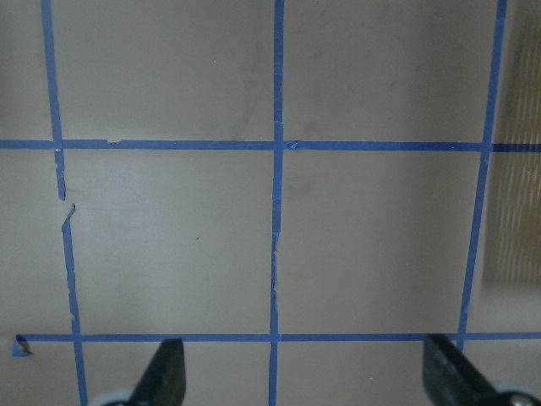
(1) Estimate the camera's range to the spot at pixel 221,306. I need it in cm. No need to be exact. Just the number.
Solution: 48
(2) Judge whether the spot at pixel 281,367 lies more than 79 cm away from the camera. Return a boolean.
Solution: False
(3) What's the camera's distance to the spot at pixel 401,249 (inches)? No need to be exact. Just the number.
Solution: 18
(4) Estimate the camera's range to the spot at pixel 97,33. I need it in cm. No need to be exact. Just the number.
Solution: 41
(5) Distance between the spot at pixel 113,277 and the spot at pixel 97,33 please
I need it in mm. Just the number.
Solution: 274
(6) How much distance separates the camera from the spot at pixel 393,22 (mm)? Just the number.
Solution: 411
